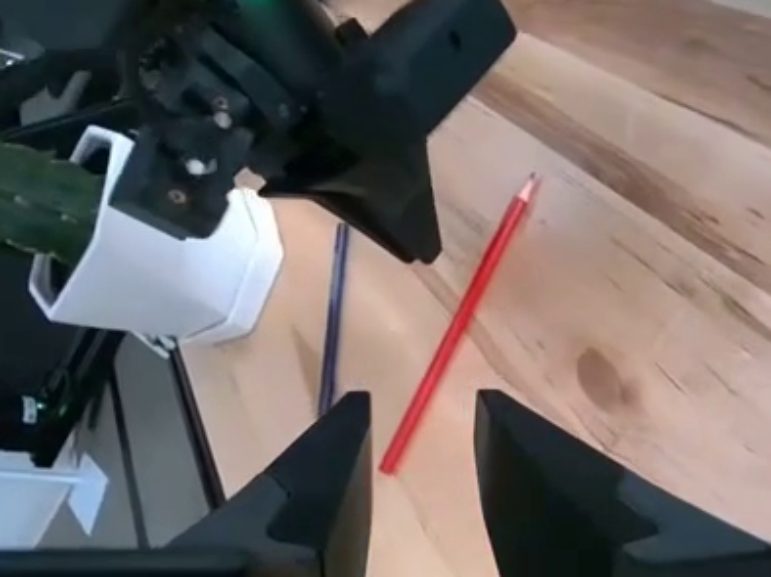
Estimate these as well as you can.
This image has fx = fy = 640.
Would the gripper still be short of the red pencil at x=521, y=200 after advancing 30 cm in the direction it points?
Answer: nope
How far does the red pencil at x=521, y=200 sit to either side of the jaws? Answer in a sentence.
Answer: I need to move sideways to line up with the red pencil at x=521, y=200, and the move is 6.6 cm right.
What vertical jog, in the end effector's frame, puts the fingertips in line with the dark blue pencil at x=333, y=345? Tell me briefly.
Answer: You'd move 11.0 cm down.
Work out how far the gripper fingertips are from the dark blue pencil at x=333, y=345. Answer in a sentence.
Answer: The straight-line distance between the gripper tips and the dark blue pencil at x=333, y=345 is 30.1 cm.
